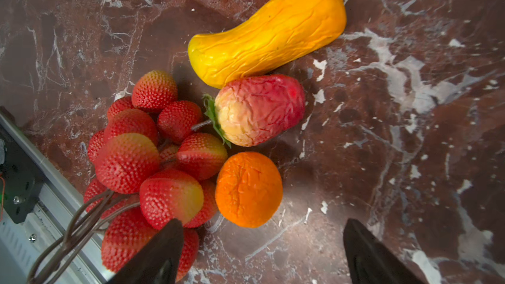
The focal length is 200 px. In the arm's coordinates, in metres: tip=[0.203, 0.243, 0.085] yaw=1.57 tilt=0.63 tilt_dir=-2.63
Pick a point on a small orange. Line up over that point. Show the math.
Small orange: at (248, 188)
Going straight down, the gripper lands at: (283, 194)
Offset right in the picture ≈ -0.020 m
Offset up in the picture ≈ 0.005 m
Picture right, in the arm's axes = (cos(yaw), sin(yaw)) = (cos(1.57), sin(1.57)) = (0.001, 1.000)
Picture up, in the arm's axes = (-sin(yaw), cos(yaw)) = (-1.000, 0.001)
Move = offset right * picture right + offset up * picture up = -0.020 * (0.001, 1.000) + 0.005 * (-1.000, 0.001) = (-0.005, -0.020) m
Goal = tip + move = (0.203, 0.243) + (-0.005, -0.020) = (0.198, 0.223) m
Distance to move = sqrt((-0.005)^2 + (-0.020)^2) = 0.021 m
Lined up to begin with (within 0.02 m)? 0.021 >= 0.02, so no
